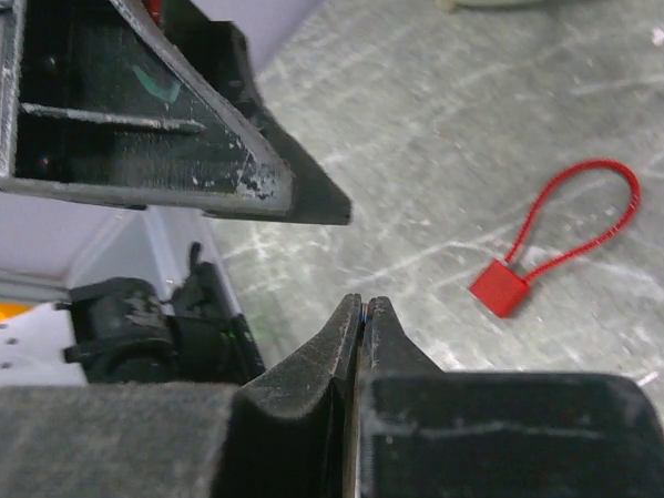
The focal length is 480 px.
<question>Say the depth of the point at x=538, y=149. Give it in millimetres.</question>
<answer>360 millimetres</answer>
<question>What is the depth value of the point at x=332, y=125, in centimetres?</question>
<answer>50.1 centimetres</answer>
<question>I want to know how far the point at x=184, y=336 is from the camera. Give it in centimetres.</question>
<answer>46.0 centimetres</answer>
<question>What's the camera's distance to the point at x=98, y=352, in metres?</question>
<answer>0.381 metres</answer>
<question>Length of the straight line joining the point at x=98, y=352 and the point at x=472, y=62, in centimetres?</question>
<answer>38.7 centimetres</answer>
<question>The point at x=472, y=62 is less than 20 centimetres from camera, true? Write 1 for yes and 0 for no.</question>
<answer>0</answer>
